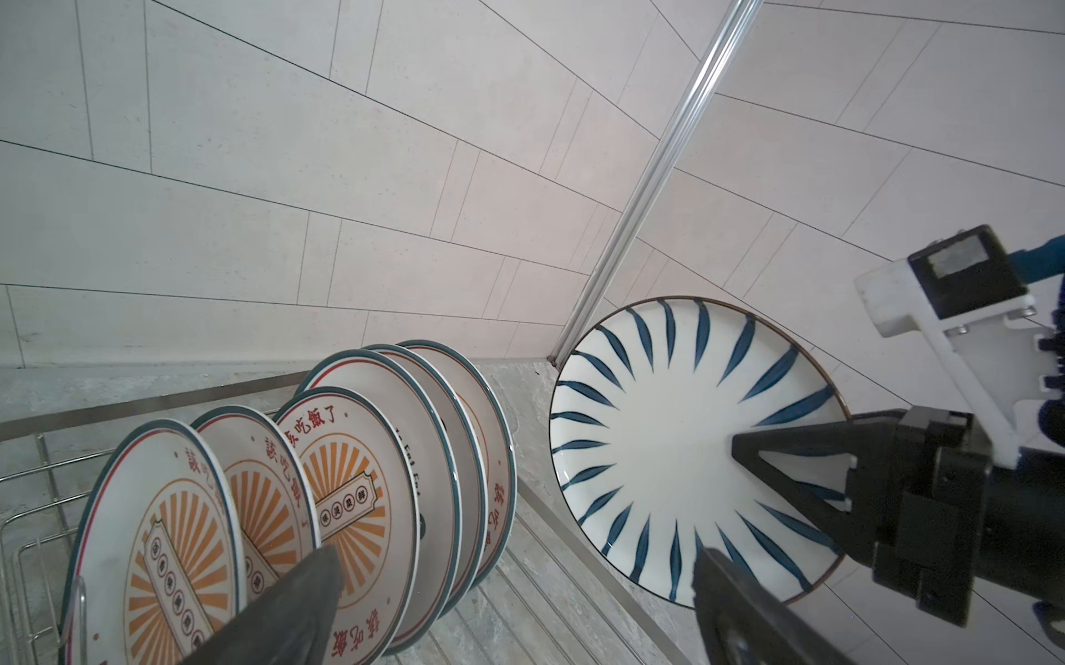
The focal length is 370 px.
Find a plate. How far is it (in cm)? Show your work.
Location: (682, 372)
Opposite edges: (690, 607), (704, 299)
Apparent size = √((704 - 690)² + (607 - 299)²) = 308 px
Physical size ≈ 19.9 cm
Distance = focal length · physical size / apparent size = 370 · 19.9 / 308 = 23.9 cm
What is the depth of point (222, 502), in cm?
17.6
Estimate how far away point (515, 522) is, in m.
0.462
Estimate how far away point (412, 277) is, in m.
0.578
